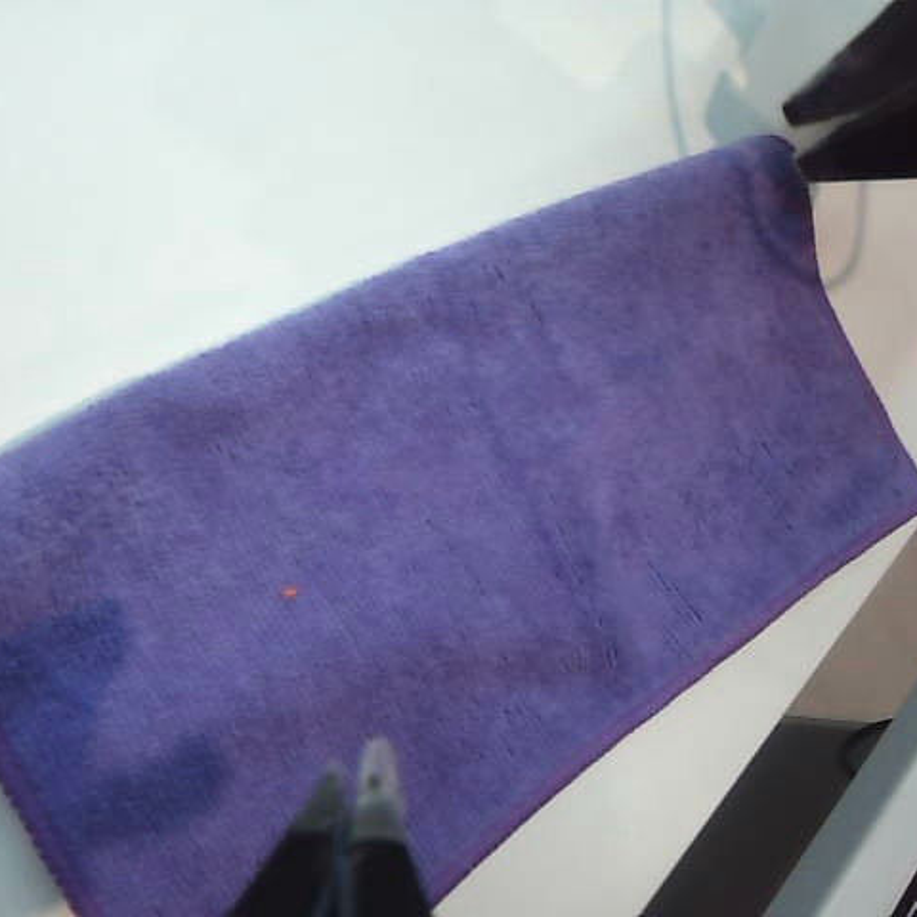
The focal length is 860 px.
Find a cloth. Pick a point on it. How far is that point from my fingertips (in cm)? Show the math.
Where the fingertips would meet: at (349, 808), depth ~ 9.5 cm
Cloth: at (419, 514), depth ~ 22.5 cm
Forward = object depth - fingertip depth = 22.5 - 9.5 = 13.0 cm
Right of the fingertips ~ 0.5 cm
Down from the fingertips ~ -2.4 cm
Total distance = sqrt(forward**2 + right**2 + down**2) = sqrt(13.0**2 + 0.5**2 + (-2.4)**2) = 13.2 cm
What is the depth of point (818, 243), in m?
0.343
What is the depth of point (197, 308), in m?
0.219
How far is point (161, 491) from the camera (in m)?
0.192
